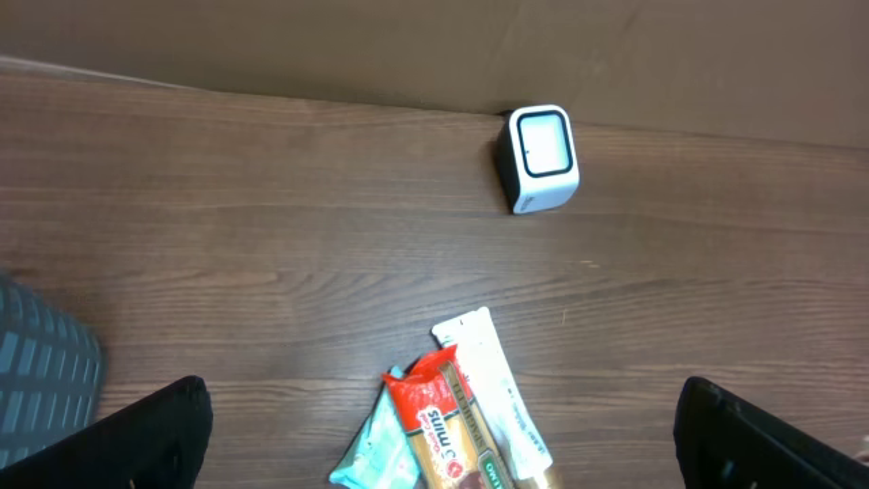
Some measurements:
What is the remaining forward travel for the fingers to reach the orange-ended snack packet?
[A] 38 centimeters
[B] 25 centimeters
B
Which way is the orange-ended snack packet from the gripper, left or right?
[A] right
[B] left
A
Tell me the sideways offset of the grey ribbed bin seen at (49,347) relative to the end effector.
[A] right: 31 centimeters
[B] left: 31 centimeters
B
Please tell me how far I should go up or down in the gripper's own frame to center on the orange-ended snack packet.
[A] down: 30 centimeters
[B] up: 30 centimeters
A
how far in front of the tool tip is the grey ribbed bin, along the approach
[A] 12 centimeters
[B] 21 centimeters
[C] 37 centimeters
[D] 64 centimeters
B
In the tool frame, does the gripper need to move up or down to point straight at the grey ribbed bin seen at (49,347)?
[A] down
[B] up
A
